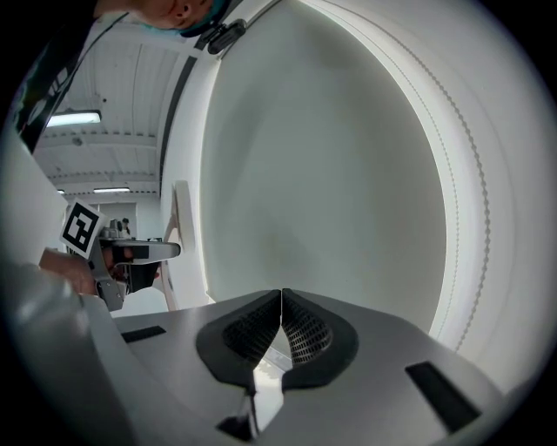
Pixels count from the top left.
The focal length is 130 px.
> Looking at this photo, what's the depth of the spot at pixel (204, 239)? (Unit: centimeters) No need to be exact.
56 cm.
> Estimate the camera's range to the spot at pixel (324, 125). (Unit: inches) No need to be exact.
7 in.
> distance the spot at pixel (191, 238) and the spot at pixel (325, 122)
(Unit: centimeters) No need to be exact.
28 cm.
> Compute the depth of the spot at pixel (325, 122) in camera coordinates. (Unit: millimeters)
164 mm.
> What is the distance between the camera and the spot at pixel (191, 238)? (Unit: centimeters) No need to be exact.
19 cm.
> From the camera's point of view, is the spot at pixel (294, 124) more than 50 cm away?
No.
